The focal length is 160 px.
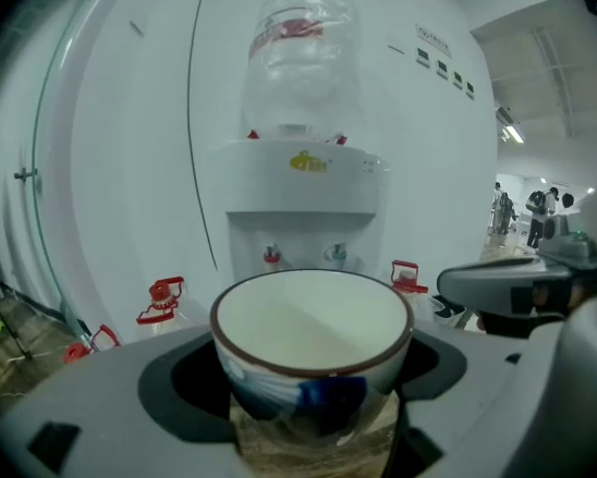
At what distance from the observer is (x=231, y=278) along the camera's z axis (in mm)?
269

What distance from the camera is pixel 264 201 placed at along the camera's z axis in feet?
0.731

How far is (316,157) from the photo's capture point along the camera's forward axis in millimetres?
213

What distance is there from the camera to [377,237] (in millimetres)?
283

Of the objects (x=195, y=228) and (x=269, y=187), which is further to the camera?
(x=195, y=228)

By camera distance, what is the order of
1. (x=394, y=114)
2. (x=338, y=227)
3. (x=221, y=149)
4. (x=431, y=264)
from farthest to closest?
(x=431, y=264)
(x=394, y=114)
(x=338, y=227)
(x=221, y=149)

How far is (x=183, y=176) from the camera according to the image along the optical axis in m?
0.412

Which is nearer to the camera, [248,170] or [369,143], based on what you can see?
[248,170]

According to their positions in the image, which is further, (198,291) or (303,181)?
(198,291)

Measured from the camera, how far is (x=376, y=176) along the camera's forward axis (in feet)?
0.764

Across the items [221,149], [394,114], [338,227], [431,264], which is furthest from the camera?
[431,264]

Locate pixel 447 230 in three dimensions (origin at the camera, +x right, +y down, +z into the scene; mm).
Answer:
(748, -43, 645)

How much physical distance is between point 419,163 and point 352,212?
546 mm

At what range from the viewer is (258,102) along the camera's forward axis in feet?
0.807

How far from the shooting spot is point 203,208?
0.449 metres

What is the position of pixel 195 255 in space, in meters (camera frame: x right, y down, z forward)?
(-0.329, 0.052, 0.484)

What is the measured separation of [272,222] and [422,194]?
654 millimetres

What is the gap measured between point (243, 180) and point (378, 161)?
0.672 feet

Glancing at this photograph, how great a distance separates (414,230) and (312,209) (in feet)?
1.974

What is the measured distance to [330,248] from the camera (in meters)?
0.273

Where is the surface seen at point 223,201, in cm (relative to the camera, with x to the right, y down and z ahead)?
(-10.4, -5.1, 21.6)

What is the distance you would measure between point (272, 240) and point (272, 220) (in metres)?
0.032

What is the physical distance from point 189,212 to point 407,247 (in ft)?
2.719
